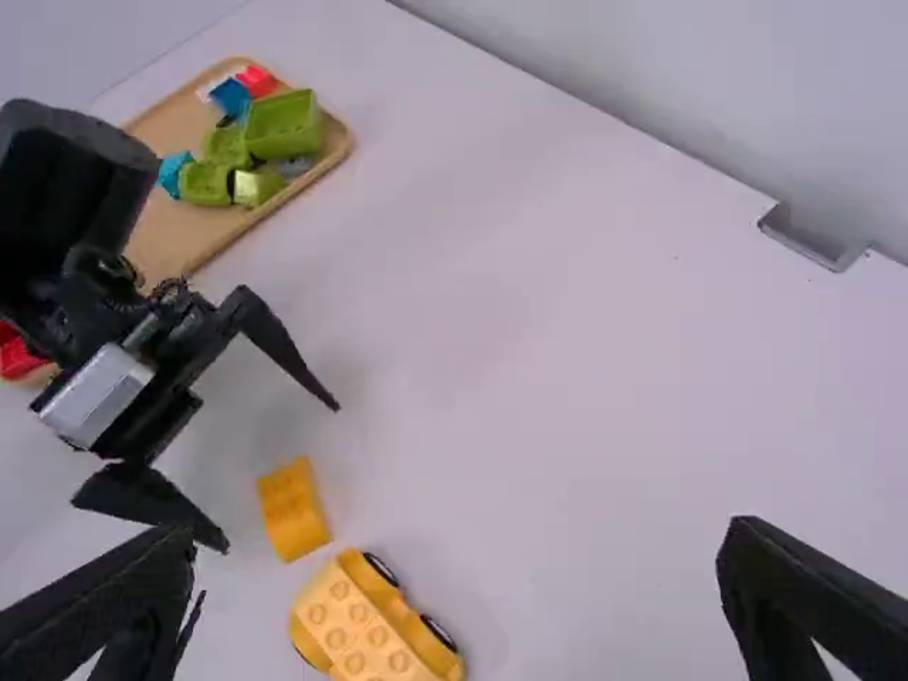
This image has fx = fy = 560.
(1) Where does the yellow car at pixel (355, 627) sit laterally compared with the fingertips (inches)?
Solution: left: 2.1 in
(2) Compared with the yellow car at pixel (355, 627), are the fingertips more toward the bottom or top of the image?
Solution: top
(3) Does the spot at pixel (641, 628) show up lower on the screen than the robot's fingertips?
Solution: yes
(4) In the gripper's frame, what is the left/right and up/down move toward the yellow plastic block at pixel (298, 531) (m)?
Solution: left: 0.097 m, down: 0.175 m
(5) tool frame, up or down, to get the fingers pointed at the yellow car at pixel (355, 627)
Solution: down
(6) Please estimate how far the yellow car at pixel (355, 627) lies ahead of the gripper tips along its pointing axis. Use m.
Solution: 0.121 m
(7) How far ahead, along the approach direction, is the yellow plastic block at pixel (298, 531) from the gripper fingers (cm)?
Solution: 18.4 cm
